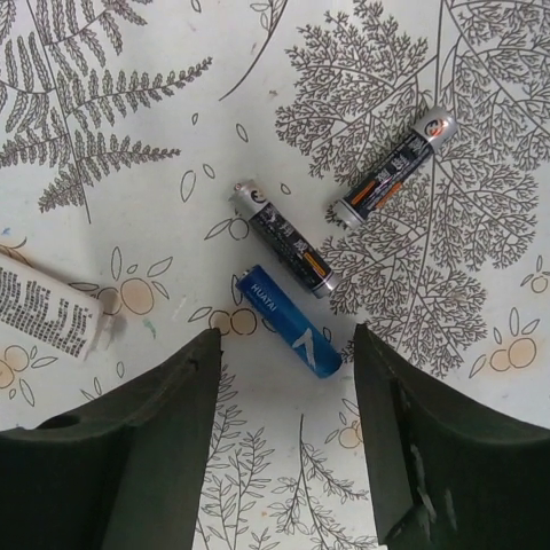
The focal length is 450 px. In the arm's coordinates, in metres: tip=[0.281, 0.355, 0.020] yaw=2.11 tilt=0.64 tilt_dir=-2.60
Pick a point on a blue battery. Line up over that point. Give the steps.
Blue battery: pixel (257, 285)
Where the gripper would land: (287, 337)
Offset right in the picture ≈ -0.009 m
Offset up in the picture ≈ 0.018 m
Picture right, in the arm's axes = (cos(yaw), sin(yaw)) = (cos(2.11), sin(2.11)) = (-0.513, 0.858)
Picture up, in the arm's axes = (-sin(yaw), cos(yaw)) = (-0.858, -0.513)
Move = offset right × picture right + offset up × picture up = -0.009 × (-0.513, 0.858) + 0.018 × (-0.858, -0.513) = (-0.011, -0.017) m
New position = tip + move = (0.281, 0.355) + (-0.011, -0.017) = (0.270, 0.338) m
Distance to move = √((-0.011)² + (-0.017)²) = 0.02025 m
Lined up to begin with (within 0.02 m)? 0.02025 ≥ 0.02, so no
